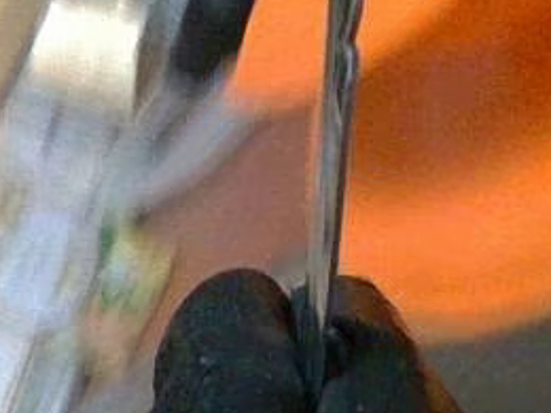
| the spot at [60, 331] depth estimate | 444 millimetres. |
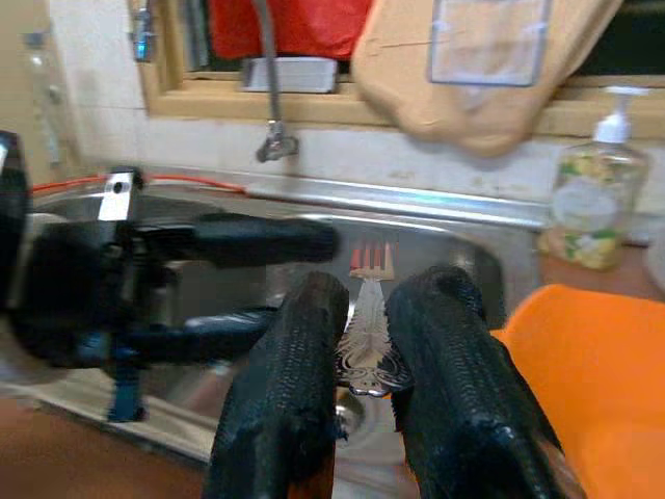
| the metal fork at [366, 313] depth estimate | 108 millimetres. |
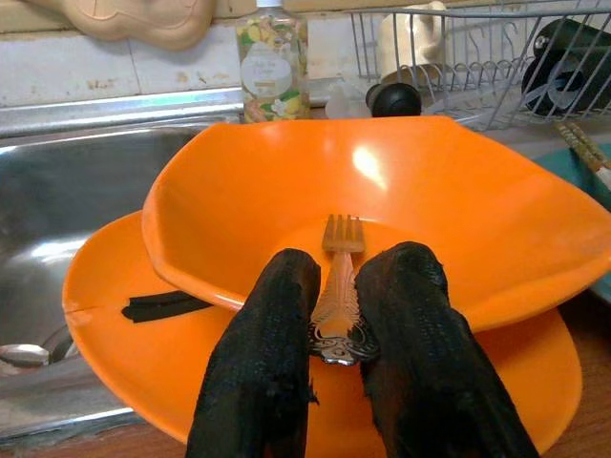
| the spot at [33, 123] depth estimate | 499 millimetres. |
